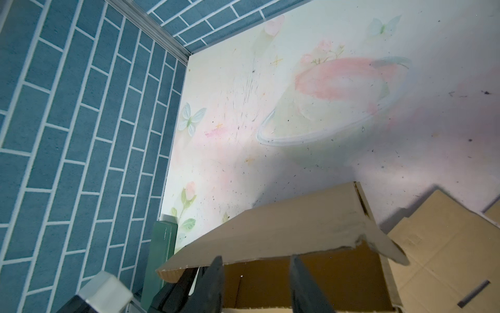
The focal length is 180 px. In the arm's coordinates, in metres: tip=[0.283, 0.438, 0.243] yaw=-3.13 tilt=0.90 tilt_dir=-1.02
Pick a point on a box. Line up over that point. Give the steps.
Box: at (256, 246)
Where the gripper would land: (275, 255)
Gap right in the picture ~ -0.025 m
Gap up in the picture ~ 0.002 m
Picture right, in the arm's axes = (cos(yaw), sin(yaw)) = (cos(-3.13), sin(-3.13)) = (-1.000, -0.012)
Picture up, in the arm's axes = (-sin(yaw), cos(yaw)) = (0.012, -1.000)
Move = gap right * picture right + gap up * picture up = -0.025 * (-1.000, -0.012) + 0.002 * (0.012, -1.000) = (0.025, -0.002) m
New position = tip + move = (0.283, 0.438) + (0.025, -0.002) = (0.308, 0.436) m
Length of the move = sqrt(0.025**2 + (-0.002)**2) = 0.025 m
Lined up to begin with (within 0.02 m)? 0.025 >= 0.02, so no
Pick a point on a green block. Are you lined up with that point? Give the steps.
Green block: at (162, 246)
Where the gripper would land: (275, 255)
Gap right in the picture ~ -0.399 m
Gap up in the picture ~ -0.042 m, ignoring height (the point only appears above the landing spot because of the viewpoint)
Picture right, in the arm's axes = (cos(yaw), sin(yaw)) = (cos(-3.13), sin(-3.13)) = (-1.000, -0.012)
Picture up, in the arm's axes = (-sin(yaw), cos(yaw)) = (0.012, -1.000)
Move = gap right * picture right + gap up * picture up = -0.399 * (-1.000, -0.012) + (-0.042) * (0.012, -1.000) = (0.398, 0.047) m
New position = tip + move = (0.283, 0.438) + (0.398, 0.047) = (0.681, 0.485) m
Length of the move = sqrt(0.398**2 + 0.047**2) = 0.401 m
Lined up (within 0.02 m)? 0.401 >= 0.02, so no
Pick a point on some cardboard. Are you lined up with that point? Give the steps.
Cardboard: at (448, 240)
Where the gripper would land: (275, 255)
Gap right in the picture ~ 0.134 m
Gap up in the picture ~ -0.003 m
Picture right, in the arm's axes = (cos(yaw), sin(yaw)) = (cos(-3.13), sin(-3.13)) = (-1.000, -0.012)
Picture up, in the arm's axes = (-sin(yaw), cos(yaw)) = (0.012, -1.000)
Move = gap right * picture right + gap up * picture up = 0.134 * (-1.000, -0.012) + (-0.003) * (0.012, -1.000) = (-0.134, 0.001) m
New position = tip + move = (0.283, 0.438) + (-0.134, 0.001) = (0.149, 0.439) m
Length of the move = sqrt((-0.134)**2 + 0.001**2) = 0.134 m
Lined up (within 0.02 m)? 0.134 >= 0.02, so no
